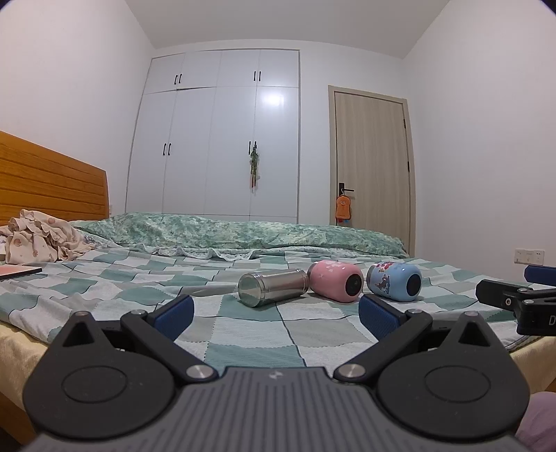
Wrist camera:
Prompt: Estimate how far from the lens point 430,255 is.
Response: 210.1 cm

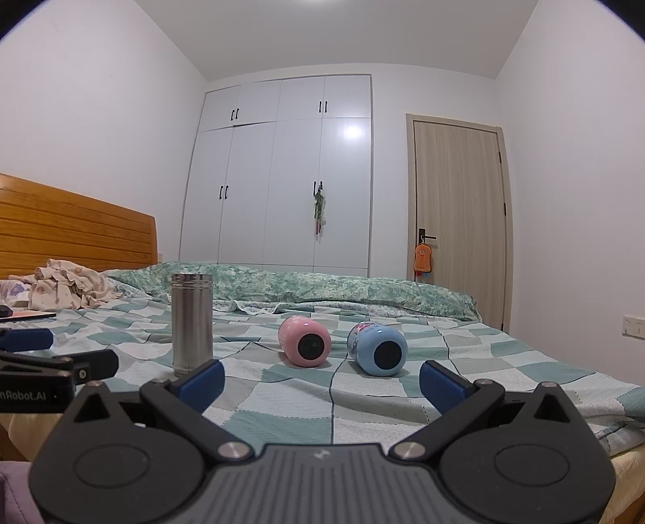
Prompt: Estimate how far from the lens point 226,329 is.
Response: 73.5 cm

